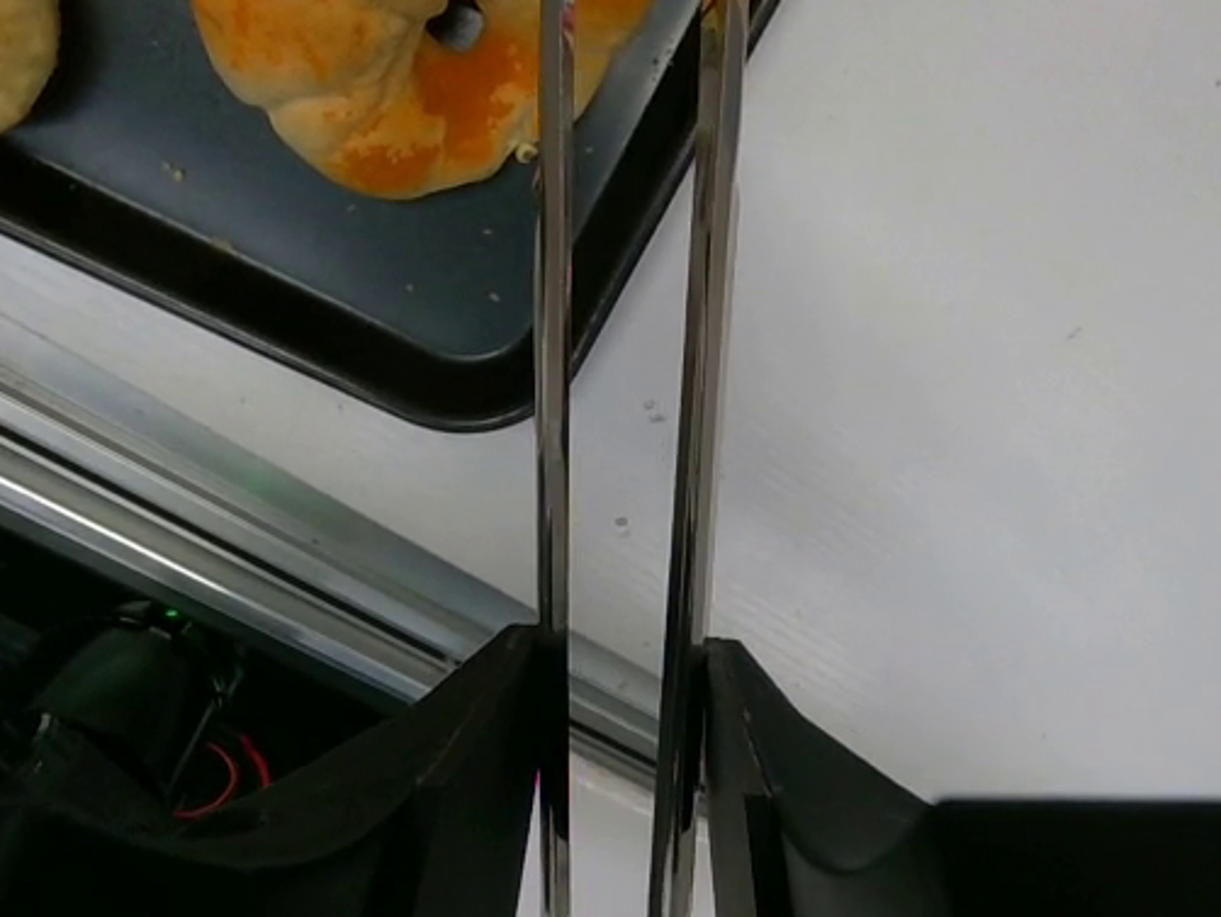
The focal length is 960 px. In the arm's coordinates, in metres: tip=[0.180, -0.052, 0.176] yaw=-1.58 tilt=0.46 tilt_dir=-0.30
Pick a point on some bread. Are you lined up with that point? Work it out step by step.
Bread: pixel (319, 40)
Going straight down, the gripper lands at: (566, 377)
Error right in the image ≈ -0.054 m
Error up in the image ≈ 0.089 m
Image right, in the arm's axes = (cos(yaw), sin(yaw)) = (cos(-1.58), sin(-1.58)) = (-0.009, -1.000)
Image up, in the arm's axes = (-sin(yaw), cos(yaw)) = (1.000, -0.009)
Move = error right × image right + error up × image up = -0.054 × (-0.009, -1.000) + 0.089 × (1.000, -0.009) = (0.089, 0.053) m
Goal = tip + move = (0.180, -0.052) + (0.089, 0.053) = (0.269, 0.001) m
Length of the move = √(0.089² + 0.053²) = 0.104 m
Lined up (within 0.02 m)? 0.104 ≥ 0.02, so no
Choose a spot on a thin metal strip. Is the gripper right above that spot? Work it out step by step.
Thin metal strip: pixel (723, 20)
Going straight down, the gripper lands at: (566, 377)
Error right in the image ≈ 0.044 m
Error up in the image ≈ 0.095 m
Image right, in the arm's axes = (cos(yaw), sin(yaw)) = (cos(-1.58), sin(-1.58)) = (-0.009, -1.000)
Image up, in the arm's axes = (-sin(yaw), cos(yaw)) = (1.000, -0.009)
Move = error right × image right + error up × image up = 0.044 × (-0.009, -1.000) + 0.095 × (1.000, -0.009) = (0.095, -0.045) m
Goal = tip + move = (0.180, -0.052) + (0.095, -0.045) = (0.275, -0.097) m
Length of the move = √(0.095² + (-0.045)²) = 0.105 m
Lined up (within 0.02 m)? 0.105 ≥ 0.02, so no
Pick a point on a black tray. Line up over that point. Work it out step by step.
Black tray: pixel (161, 186)
Going straight down, the gripper lands at: (566, 377)
Error right in the image ≈ -0.111 m
Error up in the image ≈ 0.054 m
Image right, in the arm's axes = (cos(yaw), sin(yaw)) = (cos(-1.58), sin(-1.58)) = (-0.009, -1.000)
Image up, in the arm's axes = (-sin(yaw), cos(yaw)) = (1.000, -0.009)
Move = error right × image right + error up × image up = -0.111 × (-0.009, -1.000) + 0.054 × (1.000, -0.009) = (0.055, 0.111) m
Goal = tip + move = (0.180, -0.052) + (0.055, 0.111) = (0.235, 0.059) m
Length of the move = √(0.055² + 0.111²) = 0.124 m
Lined up before the move (within 0.02 m)? 0.124 ≥ 0.02, so no
